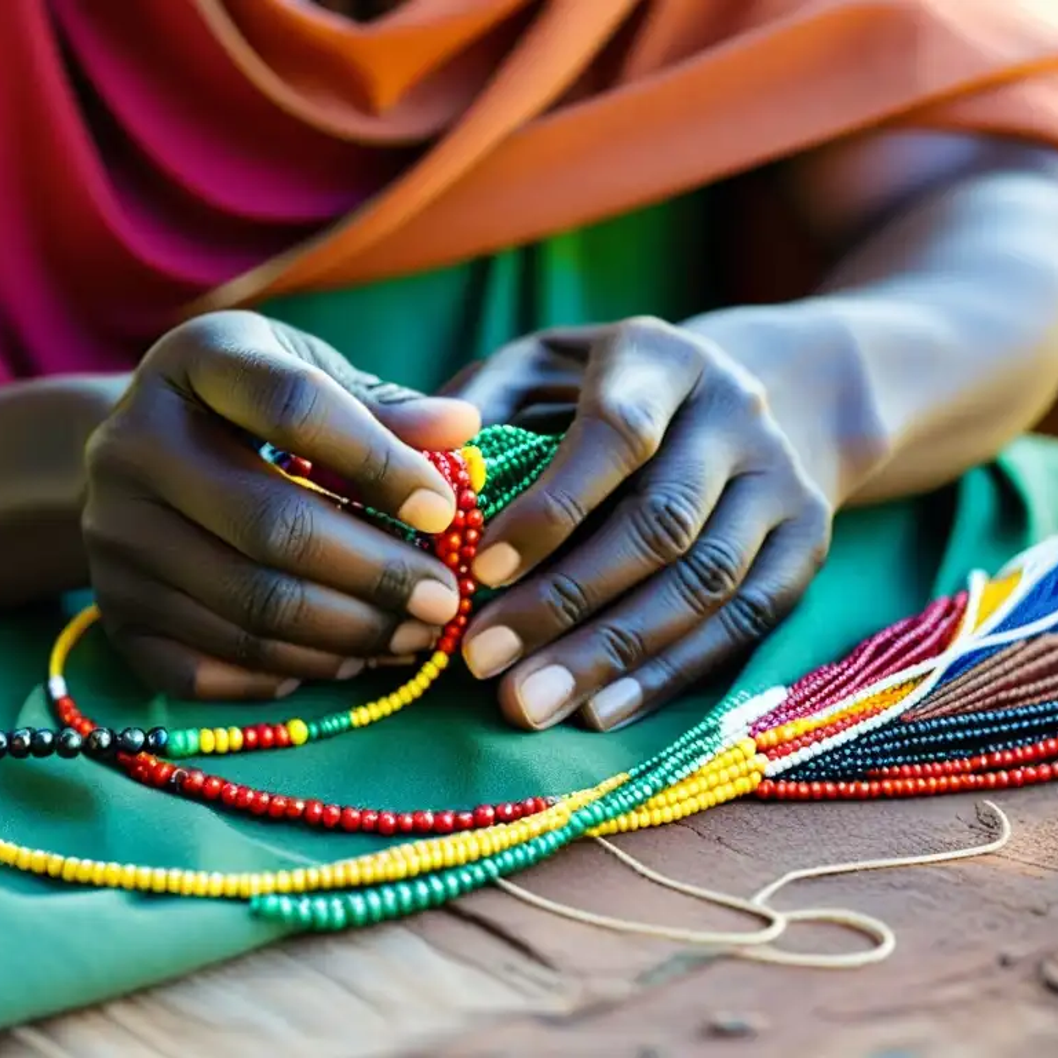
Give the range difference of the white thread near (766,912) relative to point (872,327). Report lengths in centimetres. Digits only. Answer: -18.1
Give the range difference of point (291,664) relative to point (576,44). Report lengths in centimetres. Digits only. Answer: -16.7
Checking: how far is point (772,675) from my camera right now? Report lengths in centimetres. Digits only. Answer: 63.5
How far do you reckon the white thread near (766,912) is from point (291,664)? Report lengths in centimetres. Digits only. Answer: 16.4
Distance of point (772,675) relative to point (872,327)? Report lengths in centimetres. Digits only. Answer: 14.4
